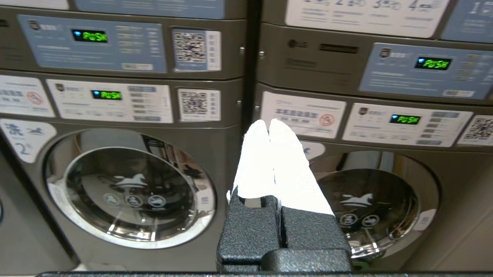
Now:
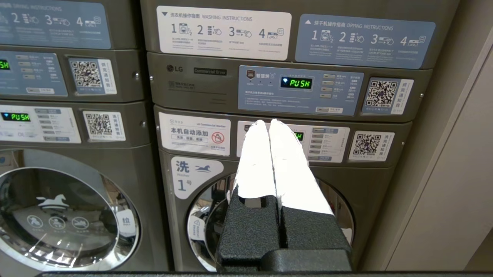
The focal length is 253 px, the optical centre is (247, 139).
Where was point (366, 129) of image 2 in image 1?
[488, 113]
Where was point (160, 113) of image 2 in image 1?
[266, 92]
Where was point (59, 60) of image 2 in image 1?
[163, 32]
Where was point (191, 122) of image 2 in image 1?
[301, 104]
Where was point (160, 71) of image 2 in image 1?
[279, 46]
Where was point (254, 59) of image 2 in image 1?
[393, 36]
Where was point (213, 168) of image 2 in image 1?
[314, 151]
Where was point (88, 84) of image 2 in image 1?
[190, 59]
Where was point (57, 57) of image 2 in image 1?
[161, 28]
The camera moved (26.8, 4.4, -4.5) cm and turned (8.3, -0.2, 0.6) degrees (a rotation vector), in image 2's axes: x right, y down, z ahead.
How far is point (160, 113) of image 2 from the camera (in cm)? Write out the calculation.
Match in image 1: (266, 92)
Lens distortion: small
Without the rotation = (266, 92) rotated by (-8.3, 0.2, -0.6) degrees = (266, 129)
Disparity in x = 266 - 160 = 106 px
Pixels from centre = 266 - 247 = 19 px
Depth = (focal length * move right - pixels from centre * move ahead) / disparity = (253 * 26.8 - 19 * (-4.5)) / 106 = (6780.4 - (-85.5)) / 106 = 6865.9 / 106 = 64.8 cm
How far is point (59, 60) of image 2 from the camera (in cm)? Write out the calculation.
Match in image 1: (163, 32)
Lens distortion: small
Without the rotation = (163, 32) rotated by (-8.3, 0.2, -0.6) degrees = (167, 74)
Disparity in x = 167 - 59 = 108 px
Pixels from centre = 167 - 247 = -80 px
Depth = (focal length * move right - pixels from centre * move ahead) / disparity = (253 * 26.8 - (-80) * (-4.5)) / 108 = (6780.4 - 360) / 108 = 6420.4 / 108 = 59.4 cm
